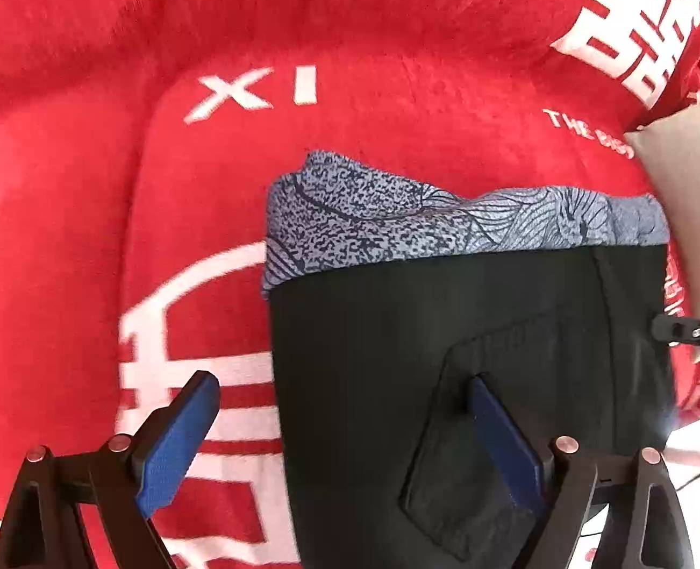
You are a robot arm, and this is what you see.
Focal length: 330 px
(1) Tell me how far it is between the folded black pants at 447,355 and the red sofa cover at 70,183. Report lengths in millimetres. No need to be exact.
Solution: 248 mm
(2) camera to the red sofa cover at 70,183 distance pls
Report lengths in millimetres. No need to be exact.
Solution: 160 mm
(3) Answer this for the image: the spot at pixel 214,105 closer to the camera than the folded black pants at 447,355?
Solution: no
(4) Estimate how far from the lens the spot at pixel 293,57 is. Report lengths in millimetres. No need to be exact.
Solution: 222 mm
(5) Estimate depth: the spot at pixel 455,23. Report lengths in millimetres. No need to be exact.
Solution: 213 mm
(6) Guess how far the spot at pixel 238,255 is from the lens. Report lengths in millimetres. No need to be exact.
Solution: 176 mm
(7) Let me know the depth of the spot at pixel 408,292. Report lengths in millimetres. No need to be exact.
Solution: 97 mm
